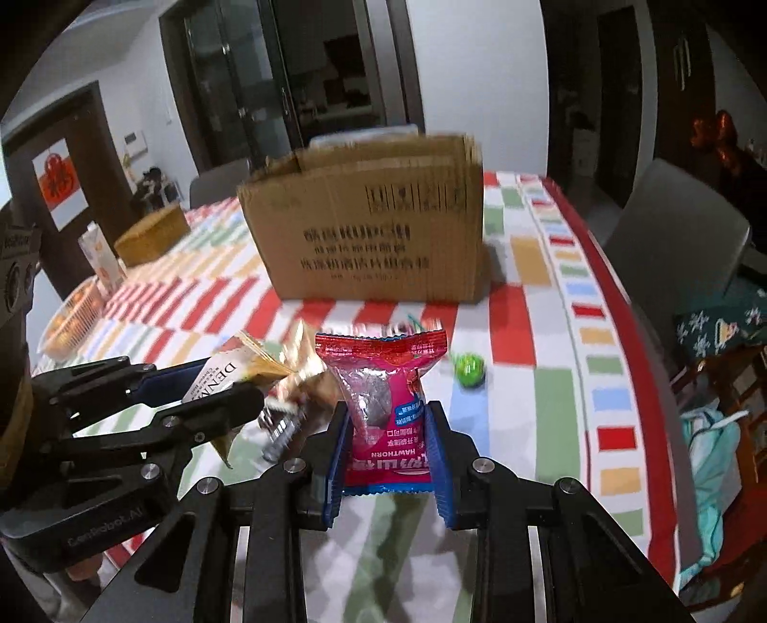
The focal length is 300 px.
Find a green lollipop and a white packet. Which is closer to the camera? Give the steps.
Green lollipop: at (468, 368), depth ~ 22.1 cm
White packet: at (218, 376), depth ~ 12.2 cm
Depths: 12.2 < 22.1
Closer: white packet
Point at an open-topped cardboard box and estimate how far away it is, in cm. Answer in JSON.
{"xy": [369, 230], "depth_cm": 25.1}
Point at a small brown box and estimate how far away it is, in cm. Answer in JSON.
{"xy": [151, 235], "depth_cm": 54.8}
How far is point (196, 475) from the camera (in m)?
0.20
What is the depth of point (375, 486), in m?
0.10
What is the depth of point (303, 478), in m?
0.07
